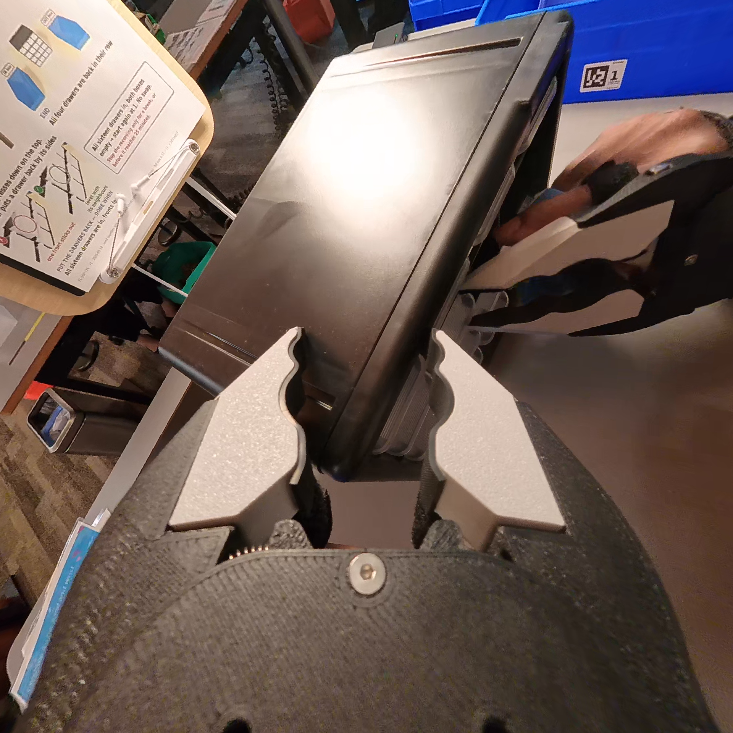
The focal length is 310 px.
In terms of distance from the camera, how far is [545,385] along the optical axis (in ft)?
0.982

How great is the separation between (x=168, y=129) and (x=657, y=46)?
1.797 ft

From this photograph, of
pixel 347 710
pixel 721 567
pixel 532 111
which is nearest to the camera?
pixel 347 710

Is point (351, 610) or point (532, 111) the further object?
point (532, 111)

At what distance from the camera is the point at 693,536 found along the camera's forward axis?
0.228 m

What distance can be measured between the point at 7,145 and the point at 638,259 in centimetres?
54.7

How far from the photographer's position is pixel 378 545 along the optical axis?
31.0cm

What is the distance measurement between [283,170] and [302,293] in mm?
105

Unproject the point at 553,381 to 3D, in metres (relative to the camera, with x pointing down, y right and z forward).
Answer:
(0.014, 0.181, 0.297)

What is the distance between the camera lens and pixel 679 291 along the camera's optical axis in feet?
0.574

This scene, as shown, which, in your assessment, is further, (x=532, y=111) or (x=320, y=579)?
(x=532, y=111)

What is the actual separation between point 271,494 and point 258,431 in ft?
0.065

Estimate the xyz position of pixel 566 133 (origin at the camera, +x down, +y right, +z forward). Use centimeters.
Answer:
(-28.7, 24.7, 37.9)

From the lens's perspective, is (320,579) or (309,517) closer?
(320,579)

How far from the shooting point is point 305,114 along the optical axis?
0.718 feet

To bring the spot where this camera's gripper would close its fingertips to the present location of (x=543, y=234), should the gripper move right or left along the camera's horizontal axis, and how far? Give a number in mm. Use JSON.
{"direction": "right", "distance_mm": 94}

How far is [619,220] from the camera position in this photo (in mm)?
150

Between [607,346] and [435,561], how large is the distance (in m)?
0.325

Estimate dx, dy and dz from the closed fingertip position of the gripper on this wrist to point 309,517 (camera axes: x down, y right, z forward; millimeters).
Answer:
(161, -55, 144)

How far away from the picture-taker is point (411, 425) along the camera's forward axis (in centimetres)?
18.9

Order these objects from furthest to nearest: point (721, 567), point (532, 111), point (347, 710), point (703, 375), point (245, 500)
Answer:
point (703, 375) → point (721, 567) → point (532, 111) → point (245, 500) → point (347, 710)

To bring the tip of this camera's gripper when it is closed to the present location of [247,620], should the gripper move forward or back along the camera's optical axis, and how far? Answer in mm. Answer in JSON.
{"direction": "back", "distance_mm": 107}

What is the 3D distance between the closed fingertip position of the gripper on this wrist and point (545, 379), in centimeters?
23.1

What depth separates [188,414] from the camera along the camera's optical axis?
0.485 meters

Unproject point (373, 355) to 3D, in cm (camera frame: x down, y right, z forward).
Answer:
(-0.5, 0.3, 13.4)

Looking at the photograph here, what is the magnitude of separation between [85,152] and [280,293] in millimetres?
371

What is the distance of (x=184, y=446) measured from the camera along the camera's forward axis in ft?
0.255
